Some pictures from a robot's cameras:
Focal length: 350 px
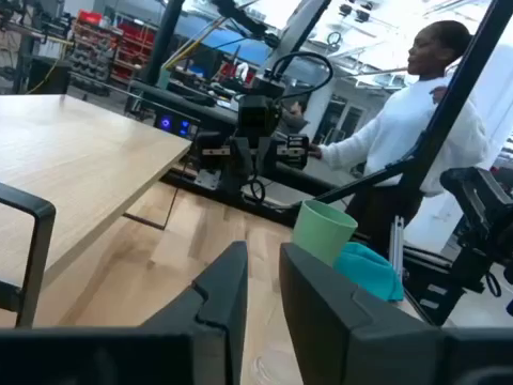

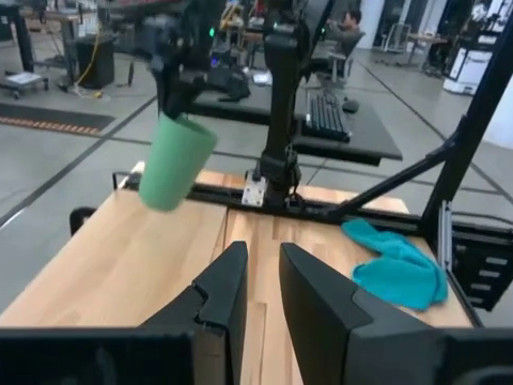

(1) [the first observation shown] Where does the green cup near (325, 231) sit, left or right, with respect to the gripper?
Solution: right
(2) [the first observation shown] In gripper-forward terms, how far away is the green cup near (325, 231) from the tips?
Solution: 367 mm
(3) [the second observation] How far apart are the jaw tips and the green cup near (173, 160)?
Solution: 370 mm
